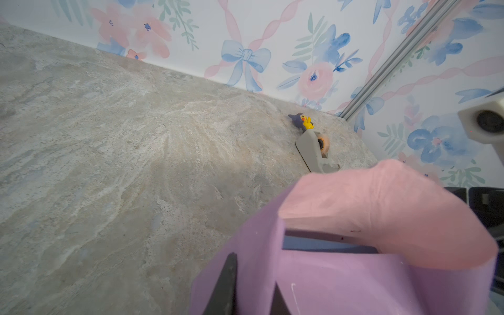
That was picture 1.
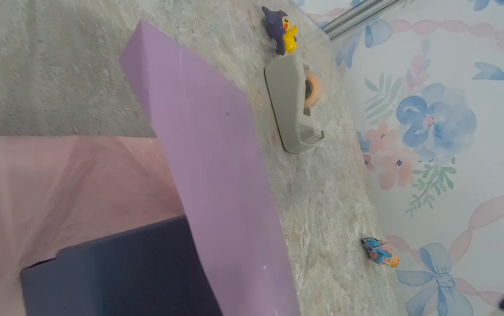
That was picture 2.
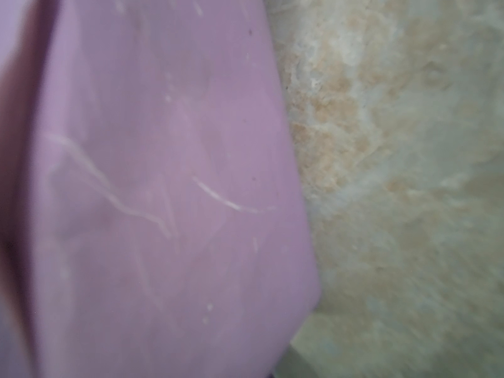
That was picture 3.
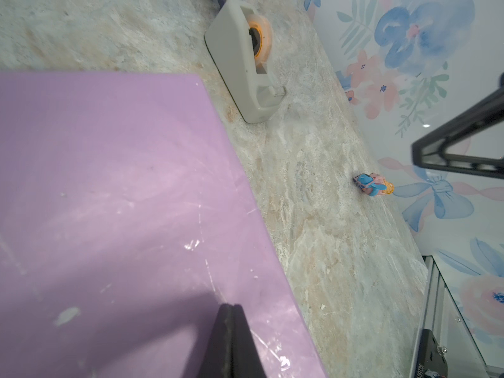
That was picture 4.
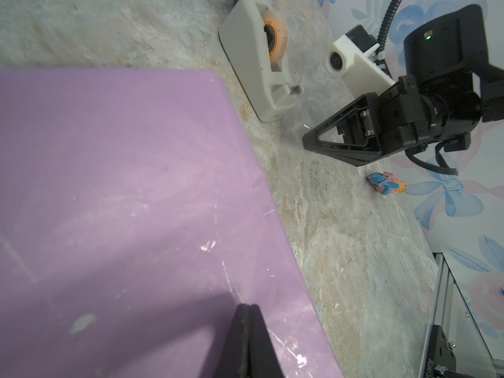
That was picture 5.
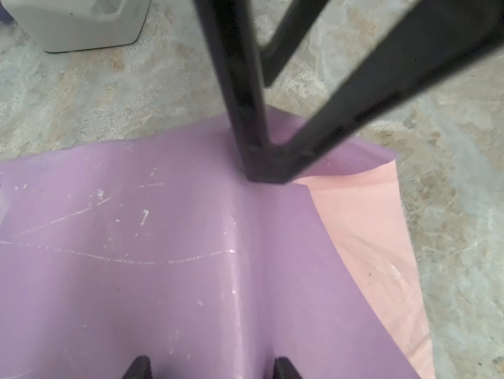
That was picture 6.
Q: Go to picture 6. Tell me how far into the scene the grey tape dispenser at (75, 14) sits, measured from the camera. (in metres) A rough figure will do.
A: 0.23m from the camera.
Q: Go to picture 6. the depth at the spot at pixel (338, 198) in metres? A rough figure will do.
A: Approximately 0.17m.
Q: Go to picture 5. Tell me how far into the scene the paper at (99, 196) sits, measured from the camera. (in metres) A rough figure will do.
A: 0.07m or so.
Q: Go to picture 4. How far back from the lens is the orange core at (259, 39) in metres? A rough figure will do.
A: I'd say 0.24m.
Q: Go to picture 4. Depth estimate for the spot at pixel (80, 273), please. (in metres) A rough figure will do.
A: Around 0.06m.
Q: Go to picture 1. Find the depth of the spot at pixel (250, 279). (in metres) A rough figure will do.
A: Roughly 0.07m from the viewpoint.
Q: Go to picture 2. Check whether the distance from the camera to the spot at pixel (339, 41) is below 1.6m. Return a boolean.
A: True
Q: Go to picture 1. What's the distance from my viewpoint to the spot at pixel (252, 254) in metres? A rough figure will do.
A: Approximately 0.07m.
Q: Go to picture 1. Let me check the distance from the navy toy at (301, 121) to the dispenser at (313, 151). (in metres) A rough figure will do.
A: It comes to 0.12m.
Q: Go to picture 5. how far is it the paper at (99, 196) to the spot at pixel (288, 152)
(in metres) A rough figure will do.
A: Straight line: 0.23m.
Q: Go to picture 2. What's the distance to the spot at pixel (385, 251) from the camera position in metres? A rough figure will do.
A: I'd estimate 0.57m.
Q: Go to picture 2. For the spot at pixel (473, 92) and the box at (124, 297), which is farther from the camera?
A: The spot at pixel (473, 92) is further.
